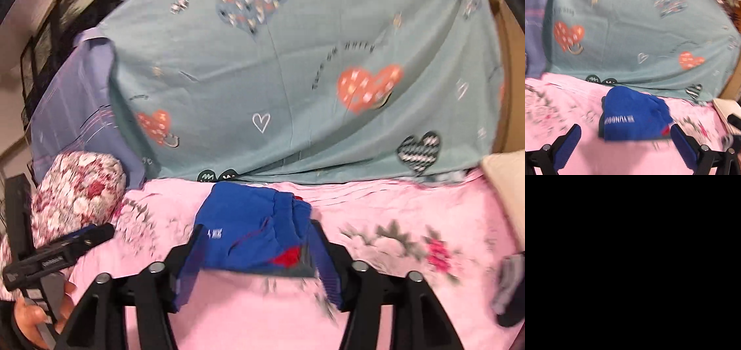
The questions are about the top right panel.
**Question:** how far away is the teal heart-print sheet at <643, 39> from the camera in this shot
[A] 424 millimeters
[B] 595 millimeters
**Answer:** A

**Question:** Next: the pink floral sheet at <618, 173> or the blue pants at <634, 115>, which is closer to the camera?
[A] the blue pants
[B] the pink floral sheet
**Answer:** B

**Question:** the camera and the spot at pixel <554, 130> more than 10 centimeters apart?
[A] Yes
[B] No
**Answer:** A

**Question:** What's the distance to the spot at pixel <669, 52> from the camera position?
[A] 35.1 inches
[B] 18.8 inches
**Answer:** B

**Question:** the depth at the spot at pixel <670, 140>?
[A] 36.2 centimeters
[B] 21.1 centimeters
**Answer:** A

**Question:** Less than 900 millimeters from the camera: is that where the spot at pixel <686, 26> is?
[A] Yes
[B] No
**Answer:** A

